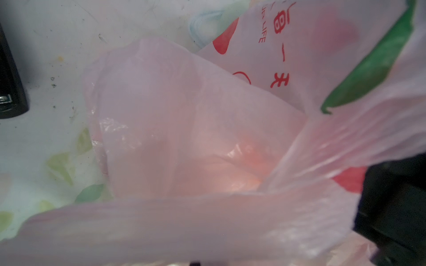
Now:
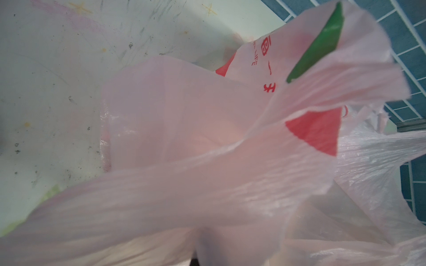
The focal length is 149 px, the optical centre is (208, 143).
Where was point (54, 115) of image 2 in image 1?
[85, 52]
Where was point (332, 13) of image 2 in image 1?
moved
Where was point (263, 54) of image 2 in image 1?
moved
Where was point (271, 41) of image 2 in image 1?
moved
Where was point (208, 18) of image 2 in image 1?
out of view
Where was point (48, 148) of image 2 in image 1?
[82, 86]
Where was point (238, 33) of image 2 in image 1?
out of view
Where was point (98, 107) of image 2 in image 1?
[128, 49]
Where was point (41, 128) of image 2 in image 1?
[74, 64]
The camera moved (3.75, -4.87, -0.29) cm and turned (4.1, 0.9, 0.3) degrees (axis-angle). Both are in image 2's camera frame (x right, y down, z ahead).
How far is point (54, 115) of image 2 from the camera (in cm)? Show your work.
Same point in image 1: (85, 52)
Lens distortion: small, but non-square pixels can throw off triangulation
Depth: about 16.4 cm
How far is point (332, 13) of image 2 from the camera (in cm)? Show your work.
Same point in image 1: it moved, so can't triangulate
Depth: about 6.4 cm
